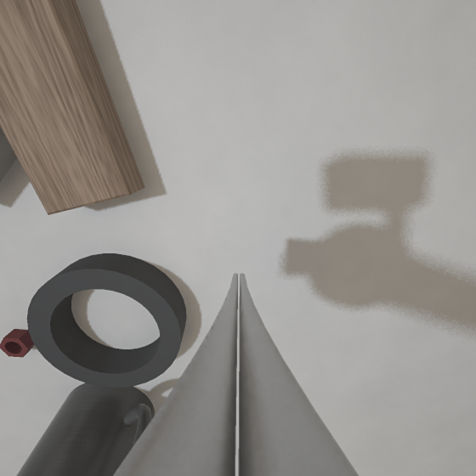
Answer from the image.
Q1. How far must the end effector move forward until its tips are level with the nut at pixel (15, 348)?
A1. 2.5 inches.

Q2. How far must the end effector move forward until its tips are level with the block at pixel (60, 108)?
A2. 1.6 inches.

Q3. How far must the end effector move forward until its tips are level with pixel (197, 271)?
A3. 2.9 inches.

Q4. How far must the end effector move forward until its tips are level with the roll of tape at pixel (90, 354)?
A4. 2.3 inches.

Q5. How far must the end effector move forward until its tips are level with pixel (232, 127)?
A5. 2.9 inches.

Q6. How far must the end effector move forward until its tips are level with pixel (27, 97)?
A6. 1.6 inches.

